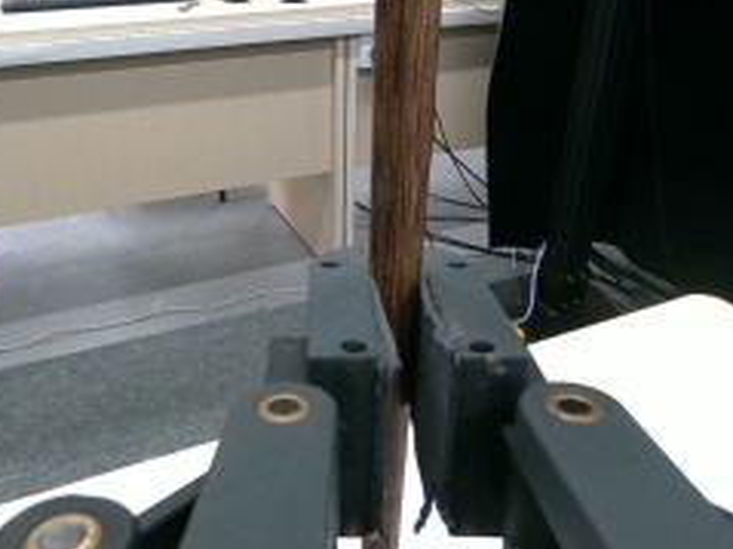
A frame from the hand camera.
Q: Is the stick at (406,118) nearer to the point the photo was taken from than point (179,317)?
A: Yes.
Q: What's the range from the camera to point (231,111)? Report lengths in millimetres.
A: ~1540 mm.
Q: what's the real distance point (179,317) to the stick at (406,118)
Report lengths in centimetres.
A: ~172.2 cm.
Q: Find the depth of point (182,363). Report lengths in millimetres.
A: ~1568 mm.
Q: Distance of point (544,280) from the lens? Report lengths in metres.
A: ~1.747 m.
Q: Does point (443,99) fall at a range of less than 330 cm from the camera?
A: Yes.
